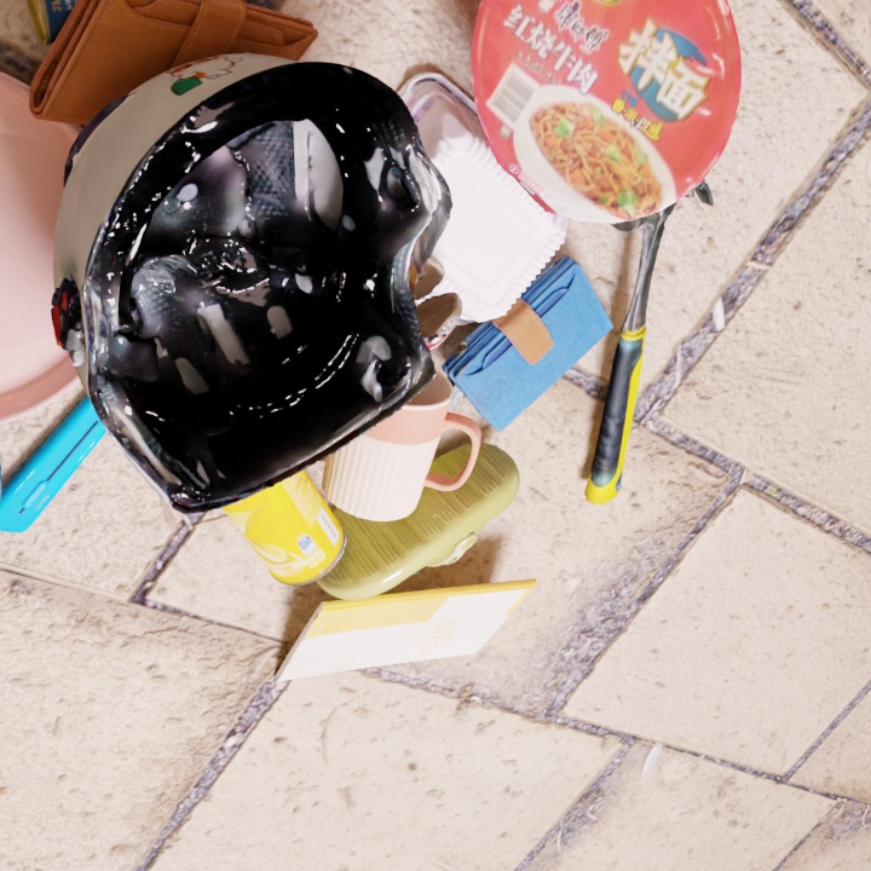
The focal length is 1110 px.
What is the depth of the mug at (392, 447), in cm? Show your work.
Endpoints: (342, 511), (467, 416)
Physical size ≈ 12.0 cm
Size in the image = √((467 - 342)² + (511 - 416)²) = 157 px
Depth = focal length × physical size / size in the image = 1110 × 12.0 / 157 = 84.8 cm
